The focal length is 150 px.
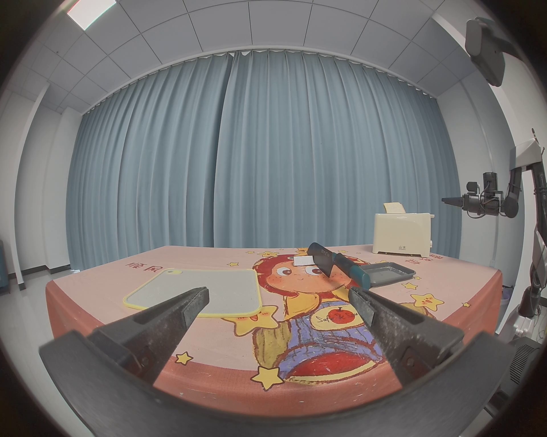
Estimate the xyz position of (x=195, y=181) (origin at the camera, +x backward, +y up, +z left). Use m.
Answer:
(-0.811, 0.213, 0.460)

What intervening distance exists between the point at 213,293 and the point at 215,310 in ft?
0.189

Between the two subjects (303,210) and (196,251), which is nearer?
(196,251)

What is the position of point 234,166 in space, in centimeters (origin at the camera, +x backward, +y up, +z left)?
(-80.1, 28.4, 21.8)

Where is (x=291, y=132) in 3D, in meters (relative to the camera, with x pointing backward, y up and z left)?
(-0.815, 0.505, -0.107)

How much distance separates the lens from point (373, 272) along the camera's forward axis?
12.77 inches

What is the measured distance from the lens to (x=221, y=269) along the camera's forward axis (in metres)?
0.384

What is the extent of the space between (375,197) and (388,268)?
2.098 ft

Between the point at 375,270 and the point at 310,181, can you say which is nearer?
the point at 375,270

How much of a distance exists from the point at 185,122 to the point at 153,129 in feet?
0.924

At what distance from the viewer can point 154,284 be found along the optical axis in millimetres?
254

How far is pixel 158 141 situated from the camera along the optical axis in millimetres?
795

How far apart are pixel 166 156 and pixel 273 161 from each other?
0.708m

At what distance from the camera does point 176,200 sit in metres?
0.809

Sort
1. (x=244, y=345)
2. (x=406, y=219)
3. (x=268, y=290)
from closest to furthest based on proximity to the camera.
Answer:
(x=244, y=345) → (x=268, y=290) → (x=406, y=219)

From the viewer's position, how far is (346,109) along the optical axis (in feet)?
2.674

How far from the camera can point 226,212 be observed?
0.803 meters

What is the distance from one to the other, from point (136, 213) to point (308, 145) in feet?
3.873

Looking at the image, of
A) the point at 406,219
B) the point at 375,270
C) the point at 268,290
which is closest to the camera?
the point at 268,290

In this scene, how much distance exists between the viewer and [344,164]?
2.699ft

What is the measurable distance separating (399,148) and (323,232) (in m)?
0.855

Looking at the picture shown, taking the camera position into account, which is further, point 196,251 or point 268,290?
point 196,251

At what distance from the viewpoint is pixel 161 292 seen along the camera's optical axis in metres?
0.231
